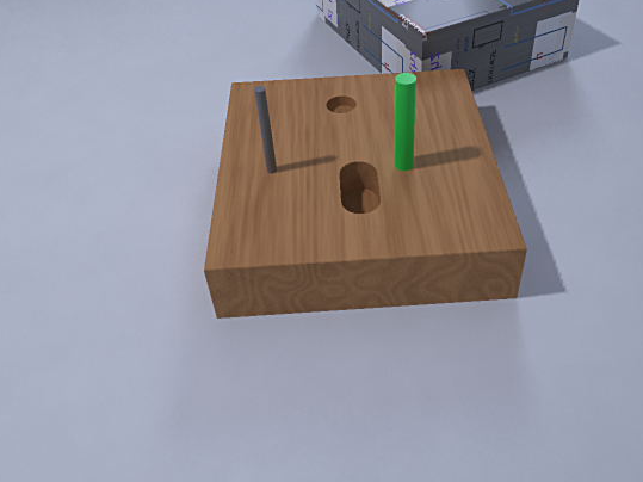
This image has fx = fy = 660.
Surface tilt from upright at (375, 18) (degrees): 0 degrees
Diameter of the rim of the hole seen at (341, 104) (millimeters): 22 mm
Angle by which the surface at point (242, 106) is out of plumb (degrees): 90 degrees
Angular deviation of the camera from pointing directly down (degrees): 44 degrees
